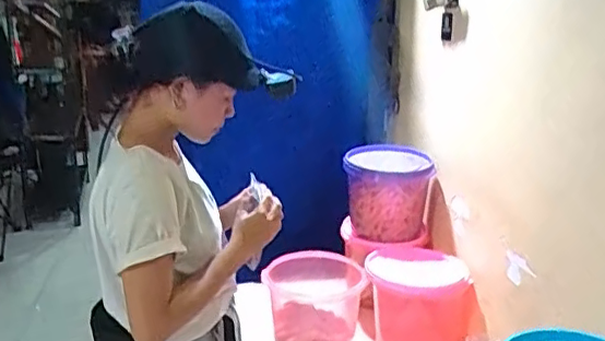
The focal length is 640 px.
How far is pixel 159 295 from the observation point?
38.68 inches

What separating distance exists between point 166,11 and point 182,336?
20.95 inches

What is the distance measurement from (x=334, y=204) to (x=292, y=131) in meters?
0.29

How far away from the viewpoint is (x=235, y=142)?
118.4 centimetres

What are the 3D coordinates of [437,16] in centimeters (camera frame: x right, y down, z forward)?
(31.7, -36.1, 150.6)

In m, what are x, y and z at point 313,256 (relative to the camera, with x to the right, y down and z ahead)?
(0.026, 0.194, 1.451)

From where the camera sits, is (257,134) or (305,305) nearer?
(257,134)

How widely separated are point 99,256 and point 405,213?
0.70 meters

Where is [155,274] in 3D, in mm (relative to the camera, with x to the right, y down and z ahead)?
(-225, 160, 982)

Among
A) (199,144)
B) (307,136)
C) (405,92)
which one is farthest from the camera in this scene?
(405,92)

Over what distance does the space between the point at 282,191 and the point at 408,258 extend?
1.045 ft

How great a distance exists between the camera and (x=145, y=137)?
3.995 feet

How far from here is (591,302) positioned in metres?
1.18

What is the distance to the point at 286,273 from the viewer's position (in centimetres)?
139.9

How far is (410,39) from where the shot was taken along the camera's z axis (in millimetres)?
1752

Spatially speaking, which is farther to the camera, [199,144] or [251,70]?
[199,144]

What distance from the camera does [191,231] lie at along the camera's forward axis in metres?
1.05

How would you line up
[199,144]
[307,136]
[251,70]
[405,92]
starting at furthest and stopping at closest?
[405,92] > [307,136] > [199,144] > [251,70]

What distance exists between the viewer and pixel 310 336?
4.461 feet

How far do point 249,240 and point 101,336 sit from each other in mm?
318

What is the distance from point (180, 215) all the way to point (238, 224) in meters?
0.15

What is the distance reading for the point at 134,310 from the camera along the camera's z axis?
969 mm
